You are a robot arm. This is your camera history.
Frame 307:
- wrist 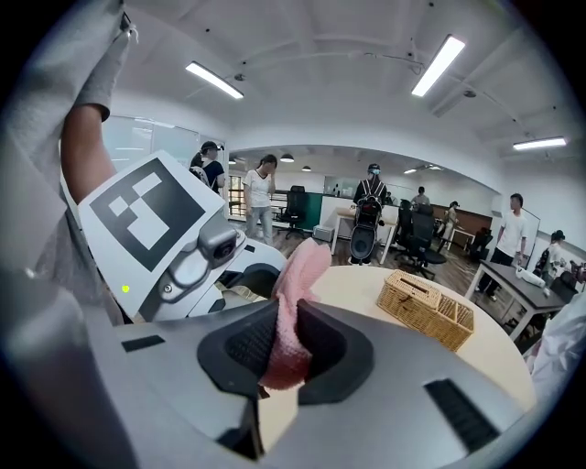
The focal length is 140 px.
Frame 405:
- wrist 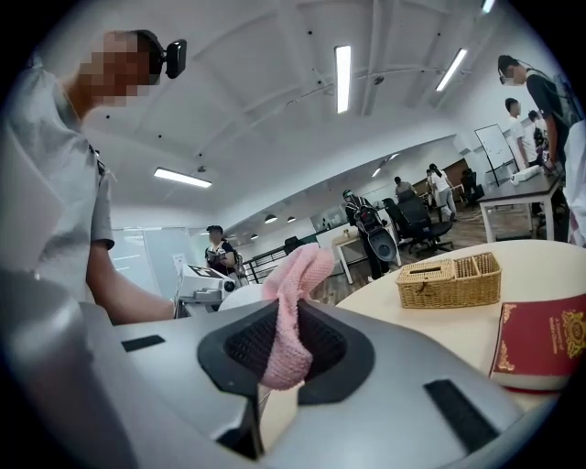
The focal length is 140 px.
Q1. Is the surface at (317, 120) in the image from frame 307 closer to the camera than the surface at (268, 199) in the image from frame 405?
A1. yes

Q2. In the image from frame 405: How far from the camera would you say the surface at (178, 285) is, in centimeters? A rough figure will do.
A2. 17 centimetres

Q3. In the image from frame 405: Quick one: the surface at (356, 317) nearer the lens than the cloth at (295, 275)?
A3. yes

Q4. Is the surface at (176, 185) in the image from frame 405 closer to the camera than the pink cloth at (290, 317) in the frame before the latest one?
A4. no

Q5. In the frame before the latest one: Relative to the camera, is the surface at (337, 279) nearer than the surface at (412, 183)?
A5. yes

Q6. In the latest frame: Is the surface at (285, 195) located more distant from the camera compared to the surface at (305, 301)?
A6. yes

